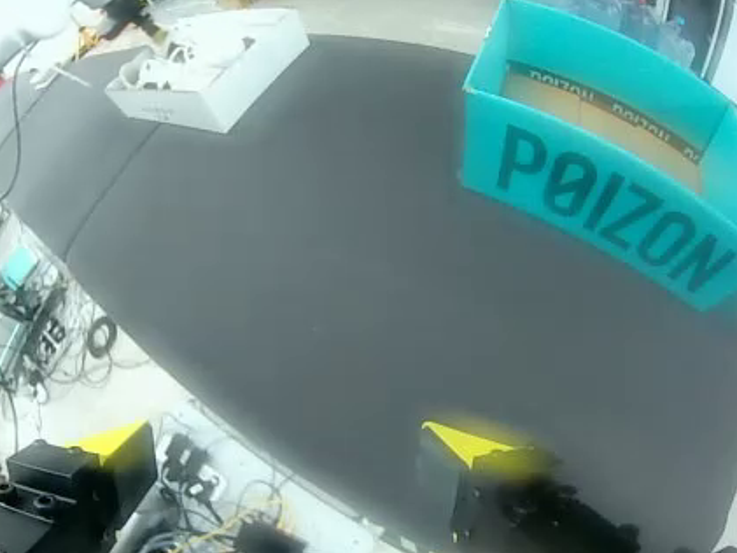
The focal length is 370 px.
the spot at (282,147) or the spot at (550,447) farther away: the spot at (282,147)
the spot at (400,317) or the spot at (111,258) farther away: the spot at (111,258)
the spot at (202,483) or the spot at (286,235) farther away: the spot at (202,483)
